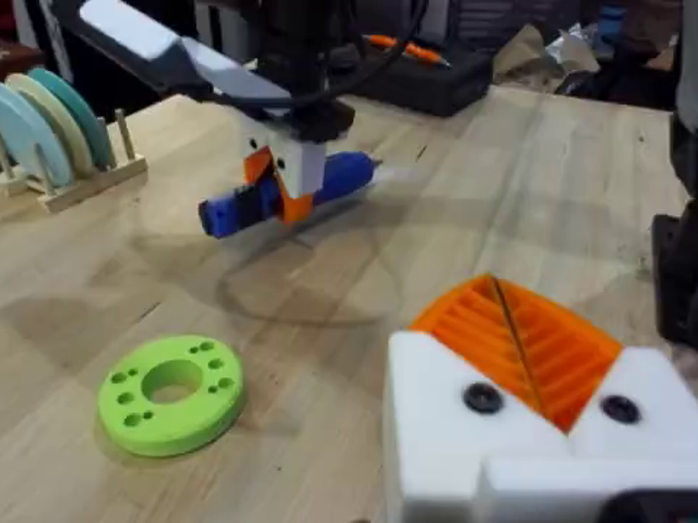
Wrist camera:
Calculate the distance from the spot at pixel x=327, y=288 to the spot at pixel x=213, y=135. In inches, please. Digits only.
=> 14.7
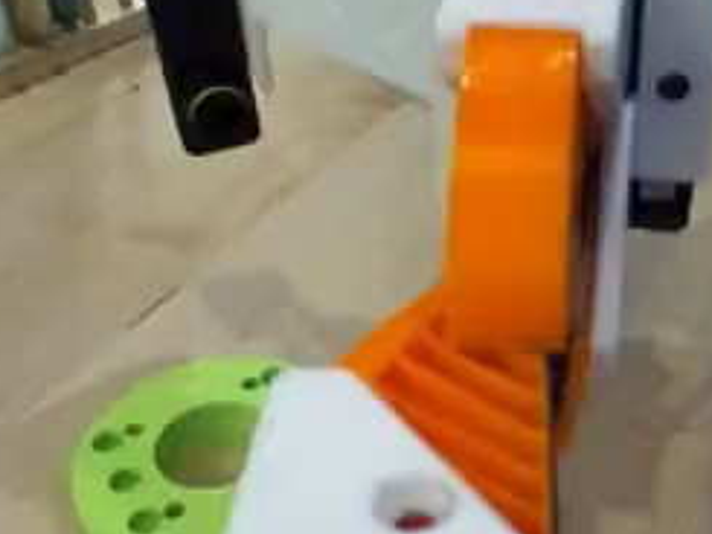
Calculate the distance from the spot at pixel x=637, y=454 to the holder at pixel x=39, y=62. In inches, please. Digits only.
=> 16.0
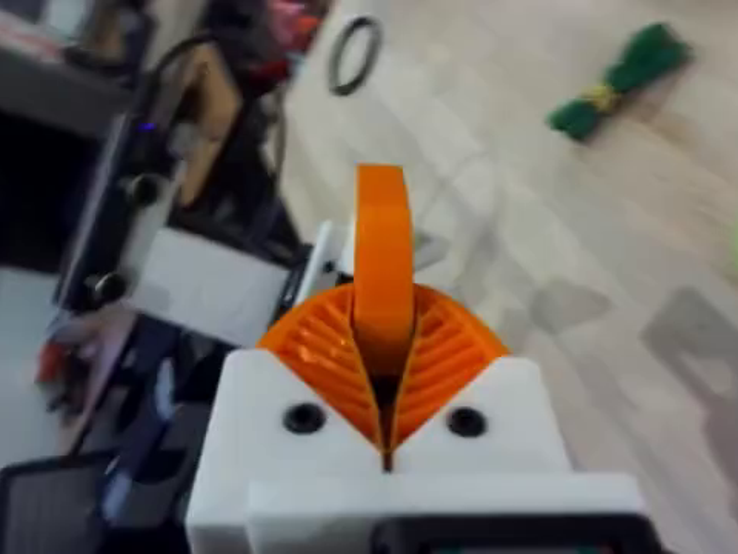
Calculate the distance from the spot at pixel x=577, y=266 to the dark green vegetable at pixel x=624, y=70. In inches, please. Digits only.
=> 5.7
